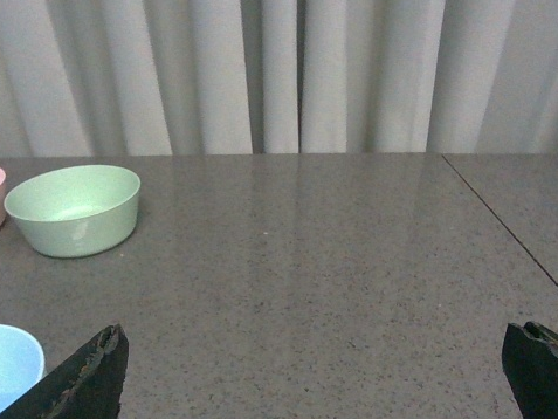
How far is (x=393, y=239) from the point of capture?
1.430ft

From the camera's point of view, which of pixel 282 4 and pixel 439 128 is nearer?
pixel 282 4

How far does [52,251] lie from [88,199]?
0.325 ft

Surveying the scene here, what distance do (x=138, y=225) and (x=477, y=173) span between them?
1.328 ft

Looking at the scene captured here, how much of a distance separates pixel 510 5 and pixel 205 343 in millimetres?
526

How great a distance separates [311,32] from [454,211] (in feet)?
0.875

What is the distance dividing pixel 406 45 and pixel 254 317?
40.8cm

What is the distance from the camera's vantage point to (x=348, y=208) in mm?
492

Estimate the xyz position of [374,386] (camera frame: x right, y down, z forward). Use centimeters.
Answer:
(5.8, 10.8, 27.9)

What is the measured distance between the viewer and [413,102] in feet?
2.011

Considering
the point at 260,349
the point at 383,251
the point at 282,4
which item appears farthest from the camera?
the point at 282,4

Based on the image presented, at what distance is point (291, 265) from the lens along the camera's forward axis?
39.5 centimetres

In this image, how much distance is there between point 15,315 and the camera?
33.3 cm

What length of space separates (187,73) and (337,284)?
36.8cm

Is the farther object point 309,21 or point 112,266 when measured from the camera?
point 309,21

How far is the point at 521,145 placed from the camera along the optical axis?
0.676 meters

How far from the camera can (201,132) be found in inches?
24.86

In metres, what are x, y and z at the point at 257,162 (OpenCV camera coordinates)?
(-0.027, -0.060, 0.604)

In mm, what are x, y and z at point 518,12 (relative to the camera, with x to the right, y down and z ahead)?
(289, -237, 577)

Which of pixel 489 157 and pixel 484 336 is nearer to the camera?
pixel 484 336

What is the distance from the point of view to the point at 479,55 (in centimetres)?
58.7

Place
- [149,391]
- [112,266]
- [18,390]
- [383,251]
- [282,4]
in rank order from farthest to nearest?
1. [282,4]
2. [383,251]
3. [112,266]
4. [149,391]
5. [18,390]

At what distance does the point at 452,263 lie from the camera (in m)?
0.401
